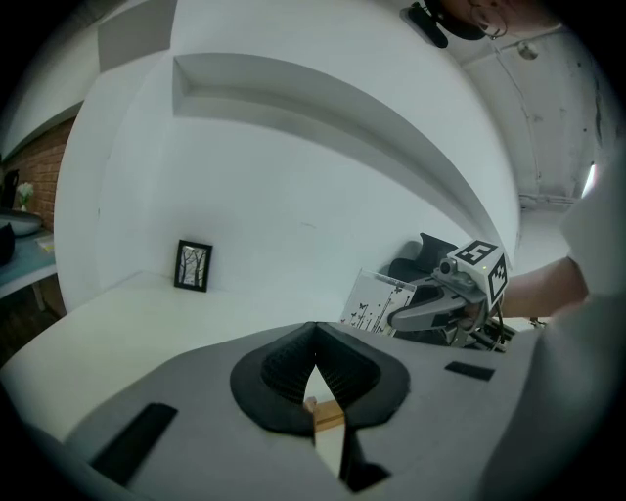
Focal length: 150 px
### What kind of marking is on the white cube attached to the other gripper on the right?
Black-and-white square marker patterns.

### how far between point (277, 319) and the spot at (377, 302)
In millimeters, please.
465 millimeters

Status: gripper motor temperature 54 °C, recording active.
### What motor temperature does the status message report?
54 °C.

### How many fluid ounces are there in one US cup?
Eight fluid ounces.

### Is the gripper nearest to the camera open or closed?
The tips of the gripper's fingers appear to be together, with a gap between them nearer the camera.

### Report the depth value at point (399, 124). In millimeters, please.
389 millimeters

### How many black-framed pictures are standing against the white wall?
One.

